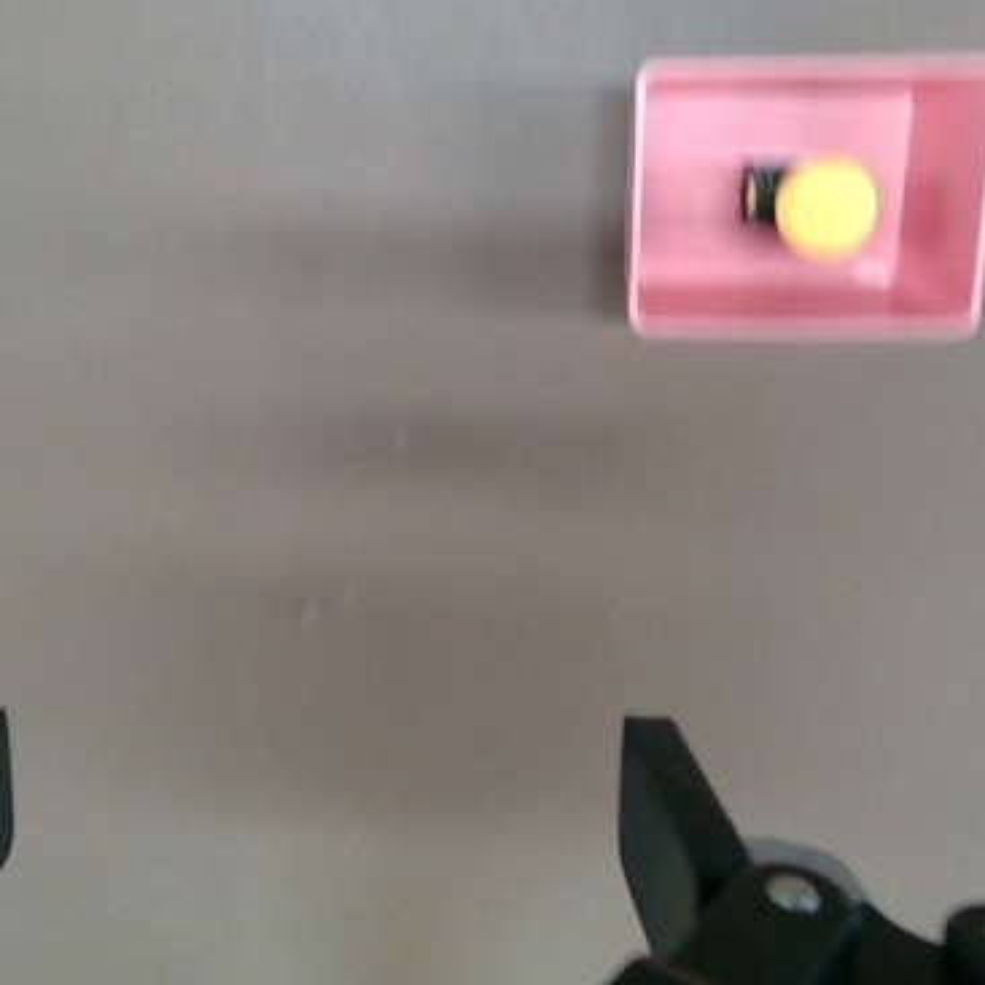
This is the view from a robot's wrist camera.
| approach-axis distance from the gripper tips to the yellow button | 25.7 centimeters |
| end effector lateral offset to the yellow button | 18.4 centimeters right |
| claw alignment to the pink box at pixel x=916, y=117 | 25.2 centimeters right and 13.6 centimeters up |
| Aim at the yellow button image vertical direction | up |
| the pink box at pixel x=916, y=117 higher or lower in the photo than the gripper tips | higher |
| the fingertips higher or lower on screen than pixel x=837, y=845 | higher |
